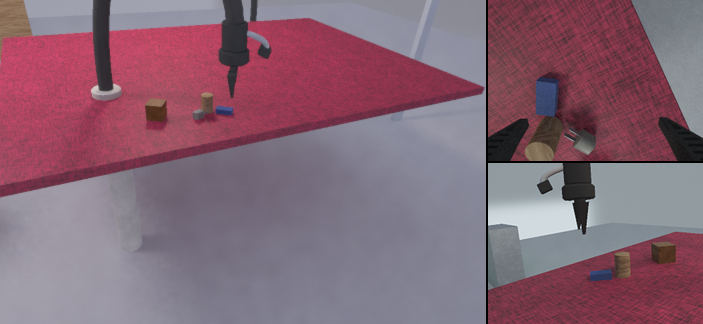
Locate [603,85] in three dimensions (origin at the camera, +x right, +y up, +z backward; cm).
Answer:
(1.1, -0.7, -21.9)

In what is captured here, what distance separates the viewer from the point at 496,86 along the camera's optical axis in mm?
223

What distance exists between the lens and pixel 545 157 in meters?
0.197

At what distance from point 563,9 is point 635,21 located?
3.31 inches

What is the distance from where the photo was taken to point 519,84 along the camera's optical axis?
0.221 meters

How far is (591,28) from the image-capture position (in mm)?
193

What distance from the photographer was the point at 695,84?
941 mm

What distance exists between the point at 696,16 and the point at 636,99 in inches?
31.90

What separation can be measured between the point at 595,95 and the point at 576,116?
0.147ft

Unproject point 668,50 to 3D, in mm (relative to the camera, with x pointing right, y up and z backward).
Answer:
(394, 160, -873)

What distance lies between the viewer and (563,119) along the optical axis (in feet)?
0.788

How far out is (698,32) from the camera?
83.7 centimetres

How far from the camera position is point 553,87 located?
20.5 centimetres

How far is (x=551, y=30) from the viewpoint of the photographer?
0.639ft

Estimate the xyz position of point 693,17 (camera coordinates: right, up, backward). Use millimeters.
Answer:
(489, 315, -811)
